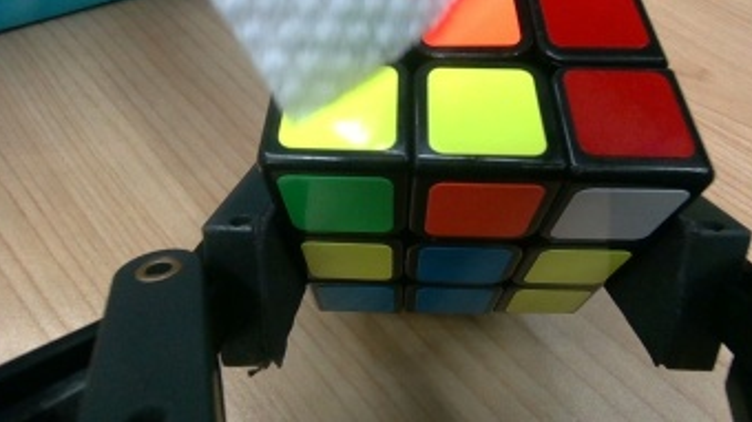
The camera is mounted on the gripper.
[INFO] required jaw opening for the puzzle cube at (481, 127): 6 centimetres
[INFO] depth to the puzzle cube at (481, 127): 5 centimetres
